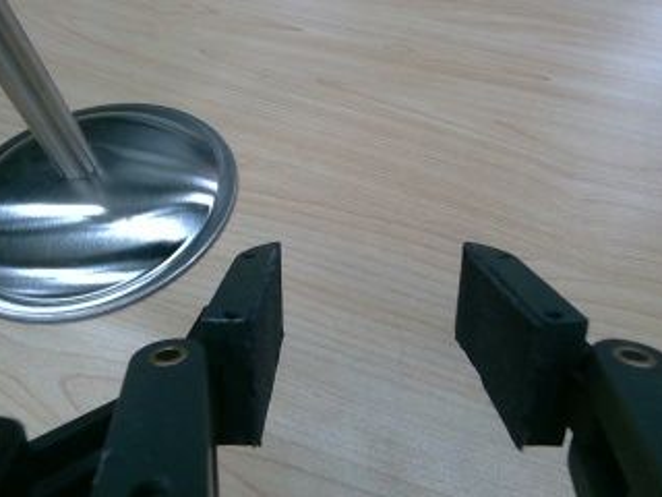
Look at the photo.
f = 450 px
> Camera-to-point at x=46, y=425 range in inches? A rough figure will do.
~7 inches.
> Which of these is closer to the viewer: the point at x=615, y=458 or the point at x=21, y=232?
The point at x=615, y=458.
> Need depth of the point at x=420, y=201 from the camera. Report lengths in inches. A rough figure will do.
~9 inches.
